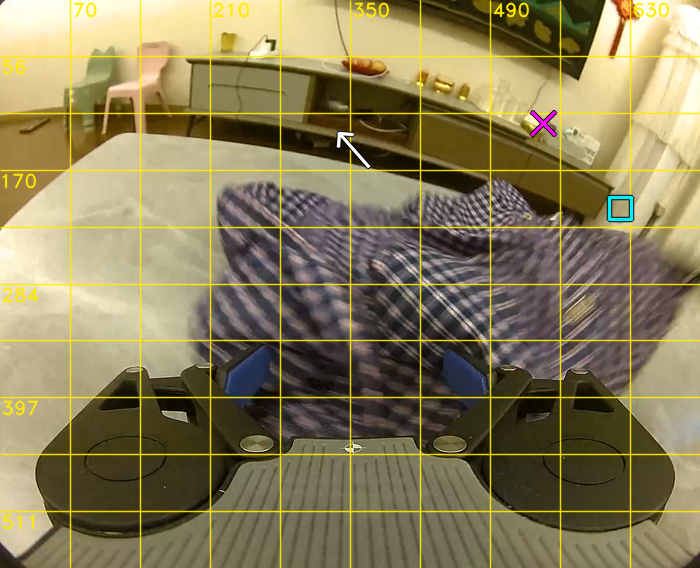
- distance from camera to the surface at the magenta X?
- 1.47 m
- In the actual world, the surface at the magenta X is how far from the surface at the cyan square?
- 0.65 m
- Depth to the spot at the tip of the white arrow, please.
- 1.43 m
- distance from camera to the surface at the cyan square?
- 1.36 m
